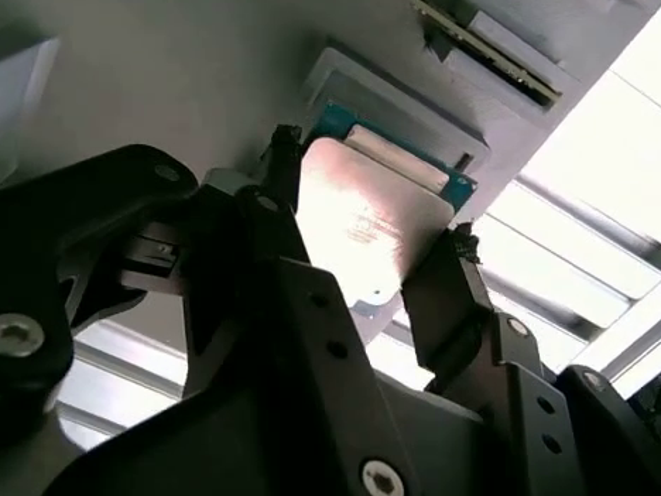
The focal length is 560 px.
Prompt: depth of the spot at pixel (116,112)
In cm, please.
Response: 17.3

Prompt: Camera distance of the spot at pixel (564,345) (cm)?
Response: 23.0

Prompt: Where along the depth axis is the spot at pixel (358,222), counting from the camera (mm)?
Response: 146

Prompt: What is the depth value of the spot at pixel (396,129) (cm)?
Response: 16.4

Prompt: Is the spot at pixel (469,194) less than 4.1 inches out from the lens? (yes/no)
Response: No.

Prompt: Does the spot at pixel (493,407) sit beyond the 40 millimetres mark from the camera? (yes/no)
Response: Yes.

